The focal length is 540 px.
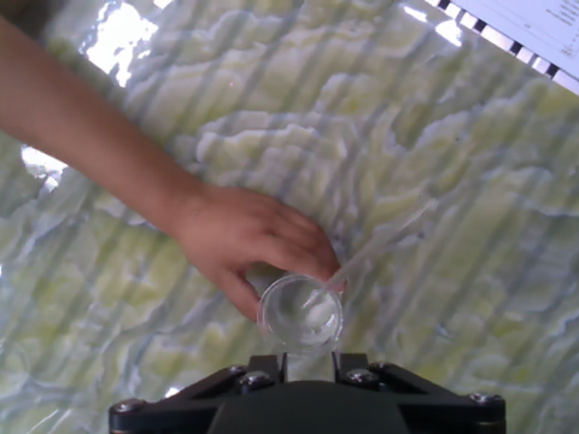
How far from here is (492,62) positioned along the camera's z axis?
0.502 metres

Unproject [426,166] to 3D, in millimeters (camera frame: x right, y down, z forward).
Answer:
(131, -48, 515)

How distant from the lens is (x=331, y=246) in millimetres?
489

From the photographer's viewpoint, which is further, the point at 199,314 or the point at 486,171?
the point at 199,314

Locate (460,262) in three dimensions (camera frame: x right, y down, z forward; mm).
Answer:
(164, 43, 517)

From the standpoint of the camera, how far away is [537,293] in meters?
0.510

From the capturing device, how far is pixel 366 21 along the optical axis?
51.3 centimetres

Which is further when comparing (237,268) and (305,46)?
(305,46)

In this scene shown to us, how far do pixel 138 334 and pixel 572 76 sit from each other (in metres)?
0.486

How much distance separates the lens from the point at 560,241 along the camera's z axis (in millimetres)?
505

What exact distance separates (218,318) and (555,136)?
36.7cm

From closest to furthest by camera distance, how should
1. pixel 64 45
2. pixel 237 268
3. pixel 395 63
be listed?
1. pixel 237 268
2. pixel 395 63
3. pixel 64 45

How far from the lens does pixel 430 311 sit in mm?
523

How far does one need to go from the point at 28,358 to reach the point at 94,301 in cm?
9.1

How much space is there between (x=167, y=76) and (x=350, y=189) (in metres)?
0.210

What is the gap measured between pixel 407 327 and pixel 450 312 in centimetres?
4.4

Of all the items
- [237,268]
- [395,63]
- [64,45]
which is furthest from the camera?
[64,45]

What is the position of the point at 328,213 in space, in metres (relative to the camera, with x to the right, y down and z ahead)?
(0.038, -0.003, 0.528)

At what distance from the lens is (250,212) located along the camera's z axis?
0.472 meters

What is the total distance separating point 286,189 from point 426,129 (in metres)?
0.146

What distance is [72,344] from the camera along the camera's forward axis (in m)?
0.565

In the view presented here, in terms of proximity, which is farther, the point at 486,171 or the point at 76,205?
the point at 76,205

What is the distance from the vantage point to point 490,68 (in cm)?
50.2
